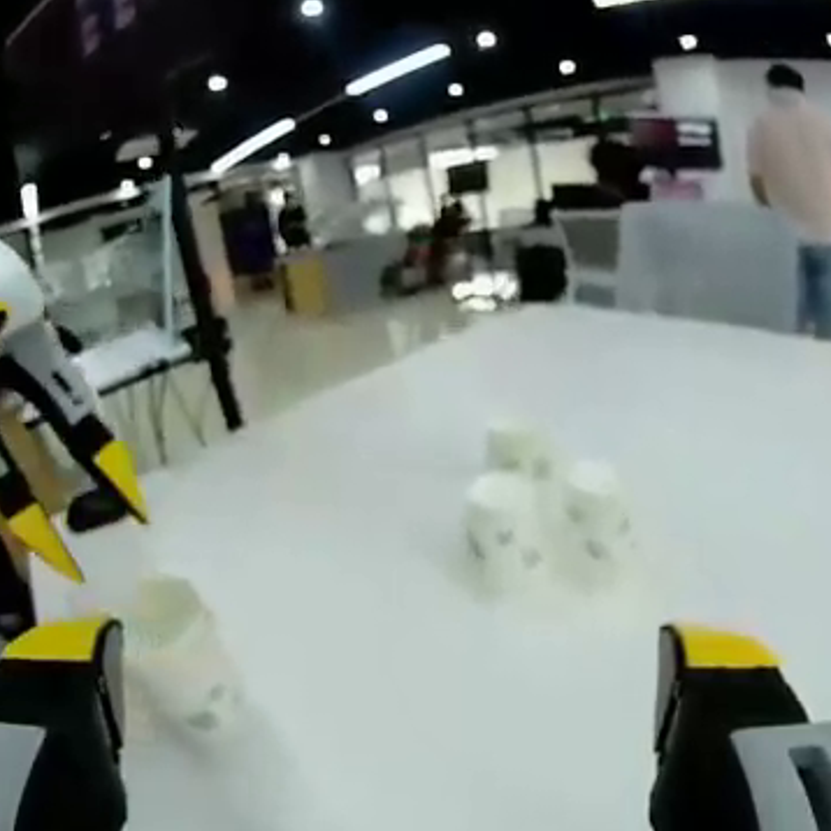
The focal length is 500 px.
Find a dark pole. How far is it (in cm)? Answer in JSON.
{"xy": [212, 335], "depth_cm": 81.9}
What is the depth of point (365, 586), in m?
0.39
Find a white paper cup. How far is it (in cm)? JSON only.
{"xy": [502, 514], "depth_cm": 31.7}
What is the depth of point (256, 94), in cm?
437.2
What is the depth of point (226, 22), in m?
0.44
